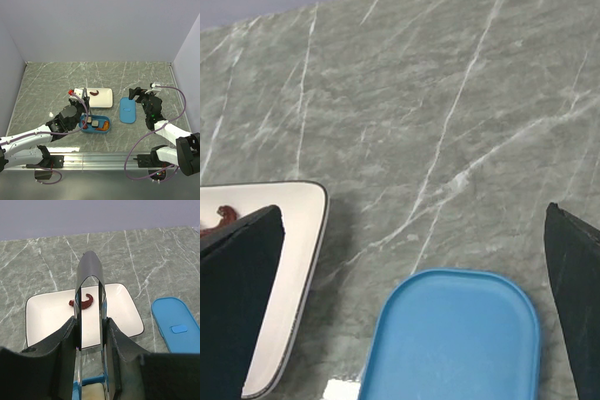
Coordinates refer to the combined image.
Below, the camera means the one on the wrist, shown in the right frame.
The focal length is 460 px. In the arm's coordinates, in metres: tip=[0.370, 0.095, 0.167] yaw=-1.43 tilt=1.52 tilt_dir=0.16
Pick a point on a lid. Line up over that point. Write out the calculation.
Lid: pixel (453, 353)
Spot straight below the gripper: (508, 342)
Offset right in the image ≈ -0.034 m
Offset up in the image ≈ -0.003 m
Image right, in the arm's axes = (cos(yaw), sin(yaw)) = (cos(-1.43), sin(-1.43)) = (0.140, -0.990)
Image up, in the arm's axes = (-sin(yaw), cos(yaw)) = (0.990, 0.140)
Move = offset right * image right + offset up * image up = -0.034 * (0.140, -0.990) + (-0.003) * (0.990, 0.140) = (-0.008, 0.033) m
Goal = tip + move = (0.370, 0.095) + (-0.008, 0.033) = (0.362, 0.128) m
Distance to move = sqrt((-0.008)^2 + 0.033^2) = 0.034 m
Lined up before the move (within 0.02 m)? 0.034 >= 0.02, so no
